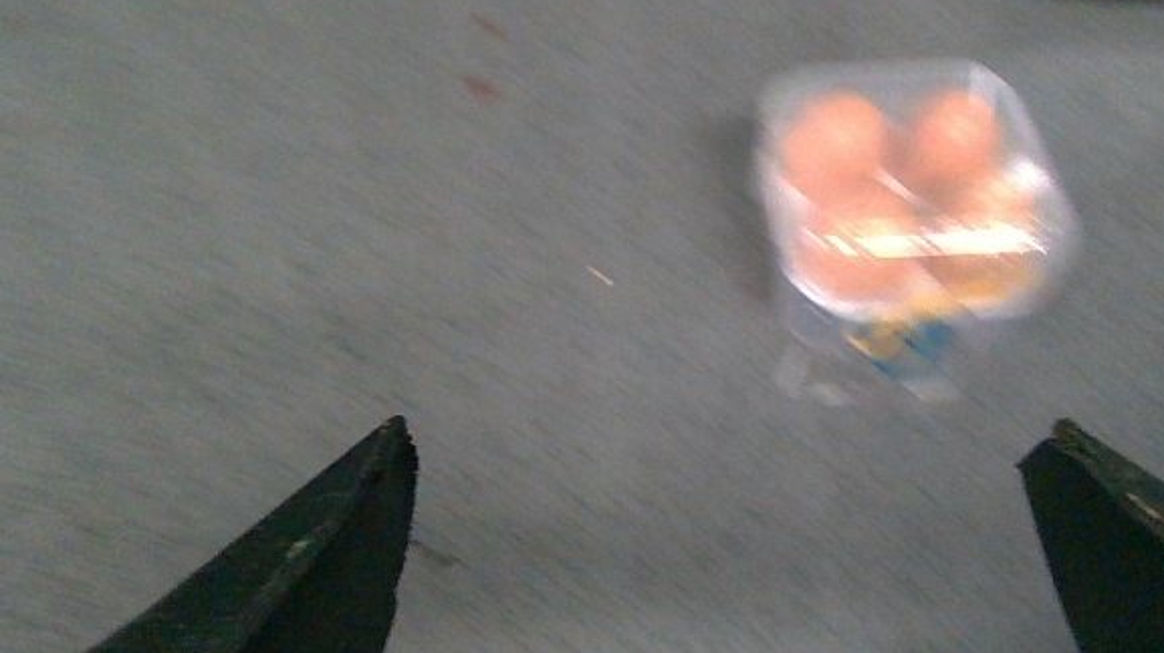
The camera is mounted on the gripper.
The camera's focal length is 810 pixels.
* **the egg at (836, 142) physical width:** 1.4 inches
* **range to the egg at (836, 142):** 11.7 inches
